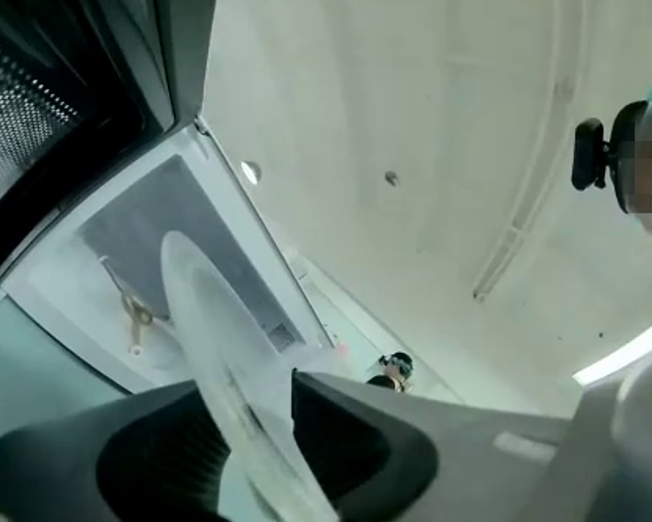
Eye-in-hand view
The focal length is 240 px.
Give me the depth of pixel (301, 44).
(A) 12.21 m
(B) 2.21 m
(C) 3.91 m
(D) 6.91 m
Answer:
B
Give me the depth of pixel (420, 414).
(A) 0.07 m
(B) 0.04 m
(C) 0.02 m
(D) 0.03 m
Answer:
A
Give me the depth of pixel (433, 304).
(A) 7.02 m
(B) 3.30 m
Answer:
B
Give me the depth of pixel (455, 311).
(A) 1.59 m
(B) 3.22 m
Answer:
B
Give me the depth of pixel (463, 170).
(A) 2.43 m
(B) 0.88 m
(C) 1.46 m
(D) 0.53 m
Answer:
A
